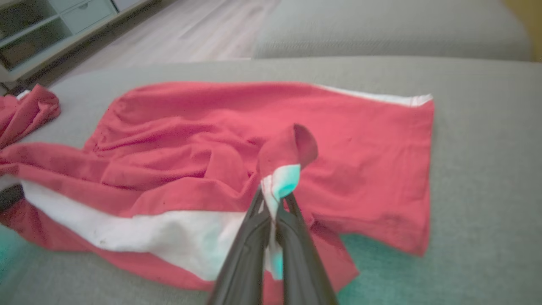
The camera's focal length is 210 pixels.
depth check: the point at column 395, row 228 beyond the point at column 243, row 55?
no
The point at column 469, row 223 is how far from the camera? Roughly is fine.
0.13 m
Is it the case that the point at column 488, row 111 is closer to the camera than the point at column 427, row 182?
no
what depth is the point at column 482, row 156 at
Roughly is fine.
0.15 m
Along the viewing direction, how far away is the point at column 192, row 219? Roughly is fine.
0.13 m
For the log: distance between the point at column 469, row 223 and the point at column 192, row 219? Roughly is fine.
0.17 m
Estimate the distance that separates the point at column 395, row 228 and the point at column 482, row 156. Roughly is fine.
0.10 m
